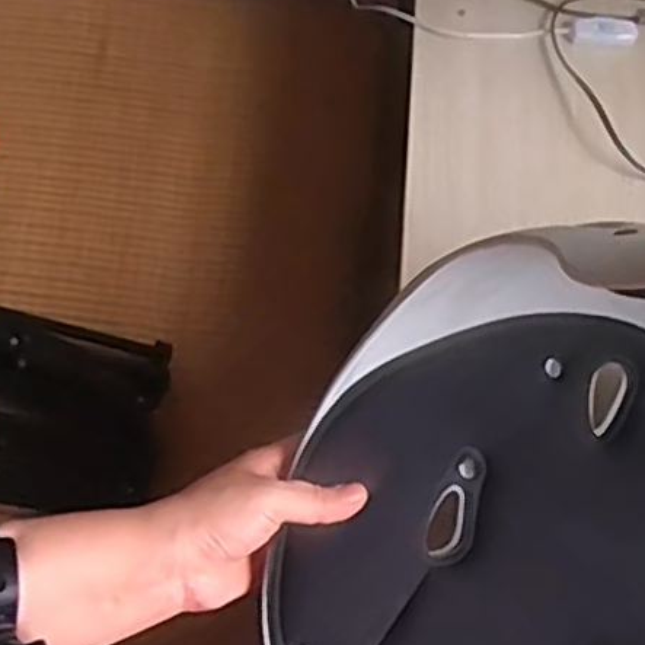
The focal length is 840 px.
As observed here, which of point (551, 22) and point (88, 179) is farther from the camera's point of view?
point (88, 179)

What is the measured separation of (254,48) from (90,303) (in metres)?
0.396

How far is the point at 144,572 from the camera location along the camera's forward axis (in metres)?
0.441

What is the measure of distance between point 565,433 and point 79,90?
2.568 feet

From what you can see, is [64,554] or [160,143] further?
[160,143]

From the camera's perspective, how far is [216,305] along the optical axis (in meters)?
1.026

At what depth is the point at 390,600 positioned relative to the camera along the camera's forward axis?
0.499m

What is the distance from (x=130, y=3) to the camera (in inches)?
43.06

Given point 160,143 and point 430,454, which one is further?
point 160,143

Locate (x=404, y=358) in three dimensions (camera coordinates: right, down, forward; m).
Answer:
(0.052, 0.022, 0.543)

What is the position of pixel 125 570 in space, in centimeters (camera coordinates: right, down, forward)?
(-10.0, 12.4, 43.8)

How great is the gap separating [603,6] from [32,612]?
0.689 m

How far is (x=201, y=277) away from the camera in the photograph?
40.26 inches

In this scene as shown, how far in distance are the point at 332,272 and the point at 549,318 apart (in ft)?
1.568

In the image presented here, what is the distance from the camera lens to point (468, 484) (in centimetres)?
54.9

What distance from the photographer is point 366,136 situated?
1.048 m

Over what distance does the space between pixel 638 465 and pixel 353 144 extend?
583 millimetres

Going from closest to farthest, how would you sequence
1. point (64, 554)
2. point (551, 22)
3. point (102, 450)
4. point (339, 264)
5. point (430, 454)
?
point (64, 554)
point (430, 454)
point (551, 22)
point (102, 450)
point (339, 264)

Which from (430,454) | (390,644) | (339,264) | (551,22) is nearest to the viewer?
(390,644)

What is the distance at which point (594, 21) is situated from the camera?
758 mm

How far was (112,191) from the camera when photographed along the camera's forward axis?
3.403 ft

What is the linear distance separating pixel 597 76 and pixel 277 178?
438 millimetres

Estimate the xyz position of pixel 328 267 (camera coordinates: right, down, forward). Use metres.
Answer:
(0.007, -0.070, 1.033)
